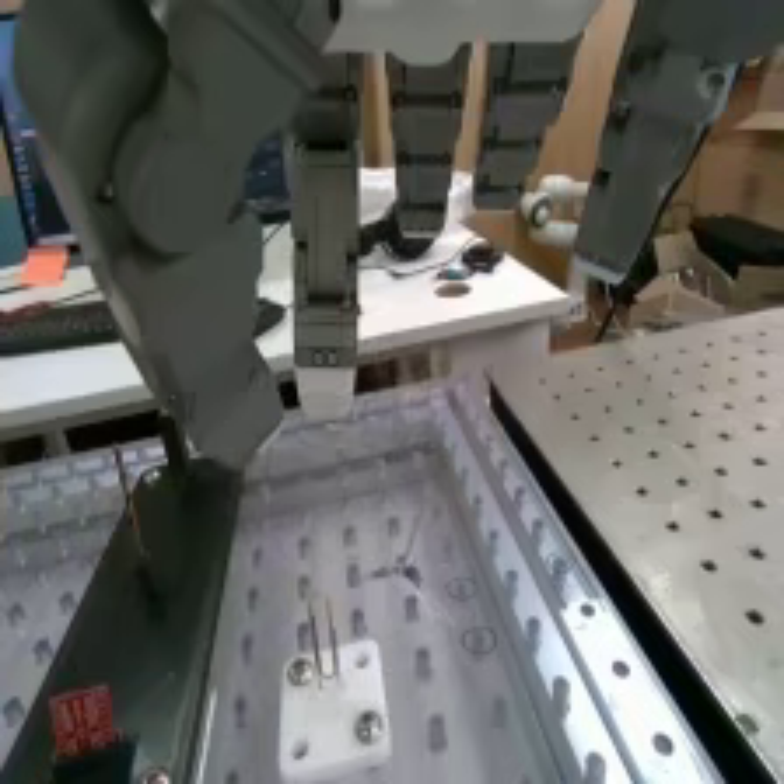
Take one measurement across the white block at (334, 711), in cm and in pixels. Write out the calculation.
Real span ≈ 3.9 cm
Opposite edges: (283, 719), (387, 704)
Span in the image = √((387 - 283)² + (719 - 704)²) = 105 px
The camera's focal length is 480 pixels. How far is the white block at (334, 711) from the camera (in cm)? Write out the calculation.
Distance from the camera = focal length × real span / span in the image = 480 × 3.9 / 105 = 17.8 cm
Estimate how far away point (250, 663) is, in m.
0.207
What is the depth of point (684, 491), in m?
0.263
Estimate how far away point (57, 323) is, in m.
0.813
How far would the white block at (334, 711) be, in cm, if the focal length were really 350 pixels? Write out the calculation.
Distance from the camera = focal length × real span / span in the image = 350 × 3.9 / 105 = 13.0 cm
